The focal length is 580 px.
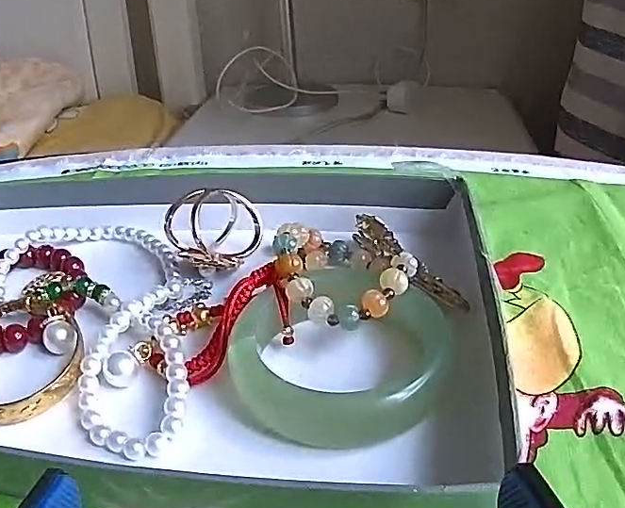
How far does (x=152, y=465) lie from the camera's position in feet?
0.57

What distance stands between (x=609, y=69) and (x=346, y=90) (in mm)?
442

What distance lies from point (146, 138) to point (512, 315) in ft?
2.44

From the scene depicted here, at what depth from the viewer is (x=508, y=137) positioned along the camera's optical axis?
779 mm

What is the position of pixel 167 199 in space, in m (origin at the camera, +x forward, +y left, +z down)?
(0.291, 0.074, -0.029)

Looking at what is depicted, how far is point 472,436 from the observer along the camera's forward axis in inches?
6.76

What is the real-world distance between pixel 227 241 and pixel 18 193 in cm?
12.8

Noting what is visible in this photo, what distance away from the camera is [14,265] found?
27.2 cm

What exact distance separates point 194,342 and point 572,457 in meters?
0.15

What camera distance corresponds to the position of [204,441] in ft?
0.59

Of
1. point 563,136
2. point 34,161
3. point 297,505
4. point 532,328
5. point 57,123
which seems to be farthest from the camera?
point 57,123

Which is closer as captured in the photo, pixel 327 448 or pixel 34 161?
pixel 327 448

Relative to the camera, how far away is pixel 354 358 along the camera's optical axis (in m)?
0.21

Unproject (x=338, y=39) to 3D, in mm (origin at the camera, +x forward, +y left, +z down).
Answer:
(958, -47, -373)

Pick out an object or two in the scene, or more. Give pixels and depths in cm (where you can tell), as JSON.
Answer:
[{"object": "pearl strand", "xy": [138, 388]}, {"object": "jade bangle", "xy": [345, 388]}, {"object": "shallow grey tray", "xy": [251, 501], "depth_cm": 13.9}, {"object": "gold bangle", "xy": [10, 384]}]

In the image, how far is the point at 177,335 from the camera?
0.734 ft

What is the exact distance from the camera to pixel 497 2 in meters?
0.89
